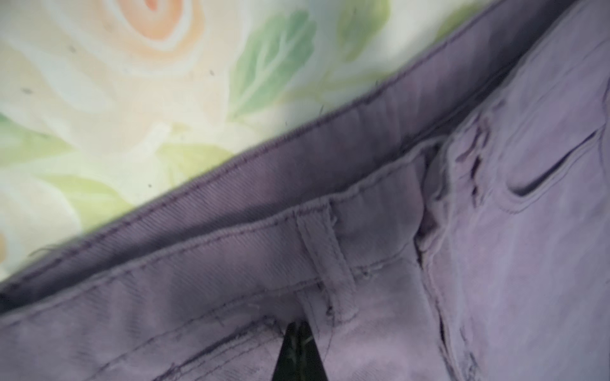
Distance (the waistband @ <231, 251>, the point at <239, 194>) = 2.1 cm
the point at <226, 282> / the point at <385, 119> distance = 9.3 cm
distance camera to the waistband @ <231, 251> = 7.9 cm
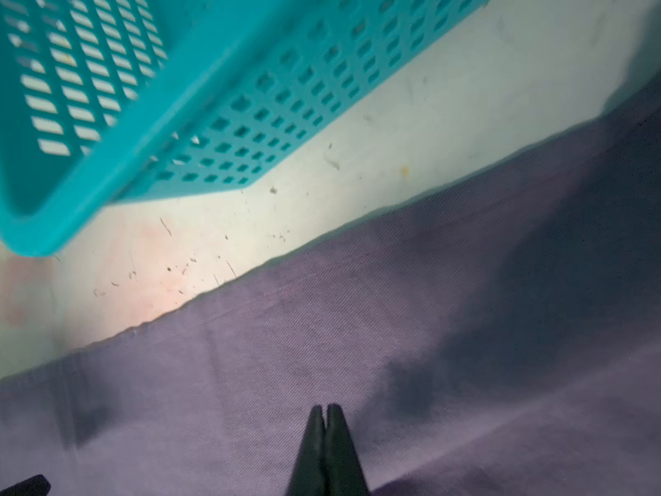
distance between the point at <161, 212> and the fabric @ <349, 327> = 16.9 cm
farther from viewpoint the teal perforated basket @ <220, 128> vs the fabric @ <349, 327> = the fabric
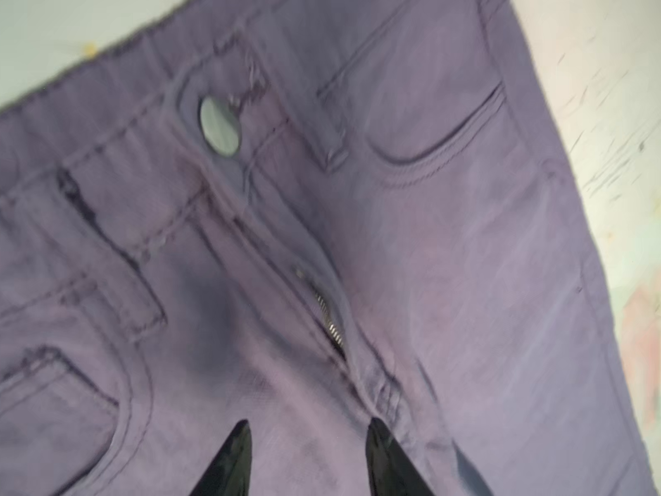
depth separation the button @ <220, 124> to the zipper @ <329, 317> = 2.5 cm
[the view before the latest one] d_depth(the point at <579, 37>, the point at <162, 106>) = 4.9 cm
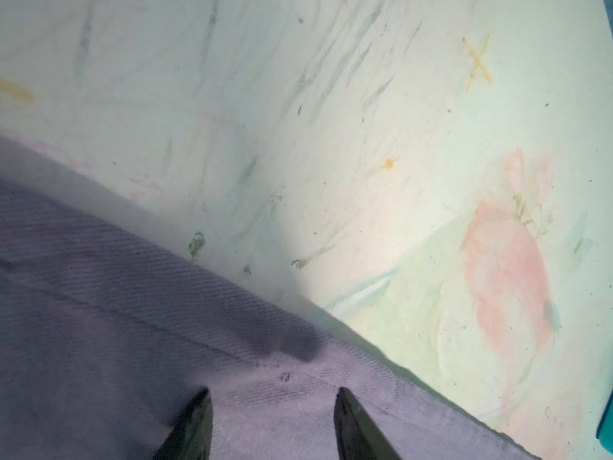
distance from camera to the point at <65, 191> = 6.3 cm
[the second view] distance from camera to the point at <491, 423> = 13.1 cm
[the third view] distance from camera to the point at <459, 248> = 17.7 cm
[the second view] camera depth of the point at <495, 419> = 13.0 cm
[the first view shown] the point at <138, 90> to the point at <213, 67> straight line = 2.6 cm
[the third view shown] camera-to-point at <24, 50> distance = 8.7 cm
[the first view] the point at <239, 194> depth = 8.6 cm
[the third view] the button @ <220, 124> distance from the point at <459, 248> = 14.6 cm
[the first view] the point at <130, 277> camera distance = 7.3 cm
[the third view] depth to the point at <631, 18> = 23.1 cm
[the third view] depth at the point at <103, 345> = 9.8 cm
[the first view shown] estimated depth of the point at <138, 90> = 7.4 cm
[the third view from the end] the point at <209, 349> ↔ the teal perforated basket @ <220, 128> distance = 15.0 cm
